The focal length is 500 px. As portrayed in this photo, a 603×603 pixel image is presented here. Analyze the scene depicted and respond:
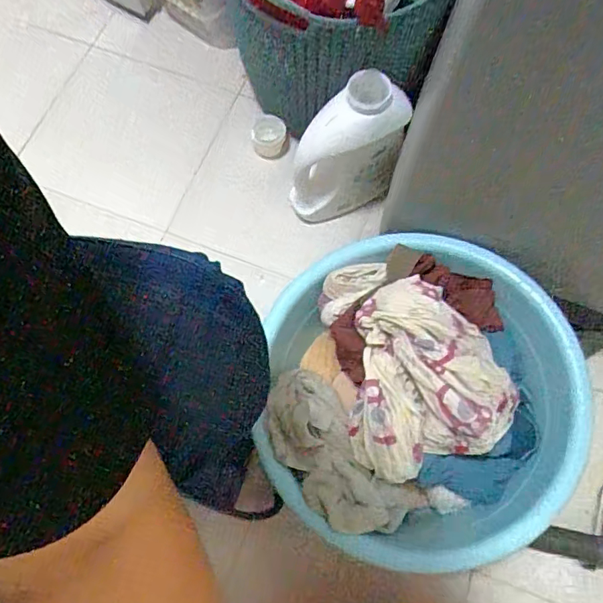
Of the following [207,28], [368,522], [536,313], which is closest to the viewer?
[368,522]

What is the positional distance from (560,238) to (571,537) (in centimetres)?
39.6

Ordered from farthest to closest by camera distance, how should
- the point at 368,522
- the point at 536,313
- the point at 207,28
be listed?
1. the point at 207,28
2. the point at 536,313
3. the point at 368,522

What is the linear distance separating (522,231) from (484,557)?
408 mm

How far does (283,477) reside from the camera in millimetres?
546

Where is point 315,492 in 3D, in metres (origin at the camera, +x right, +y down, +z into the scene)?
(0.016, 0.208, 0.540)

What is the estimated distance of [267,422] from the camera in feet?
1.818

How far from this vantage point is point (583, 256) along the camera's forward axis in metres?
0.645

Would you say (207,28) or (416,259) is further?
(207,28)

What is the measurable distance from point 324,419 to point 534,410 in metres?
0.252

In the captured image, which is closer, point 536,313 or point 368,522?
point 368,522

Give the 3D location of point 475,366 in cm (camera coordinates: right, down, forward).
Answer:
(18.0, 6.7, 51.4)

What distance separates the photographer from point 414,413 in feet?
1.753

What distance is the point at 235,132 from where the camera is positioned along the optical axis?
0.892m

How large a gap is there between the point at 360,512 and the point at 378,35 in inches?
22.14

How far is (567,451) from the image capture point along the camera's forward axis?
538 mm

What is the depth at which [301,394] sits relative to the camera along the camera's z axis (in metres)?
0.581

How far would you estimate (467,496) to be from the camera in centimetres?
58.6

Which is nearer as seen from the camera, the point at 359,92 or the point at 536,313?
the point at 536,313

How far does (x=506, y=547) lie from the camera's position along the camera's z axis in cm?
51.5

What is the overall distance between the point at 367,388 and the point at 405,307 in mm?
99

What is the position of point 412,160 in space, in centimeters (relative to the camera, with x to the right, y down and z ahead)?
(16.4, -20.8, 73.5)

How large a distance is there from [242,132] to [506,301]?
541 mm
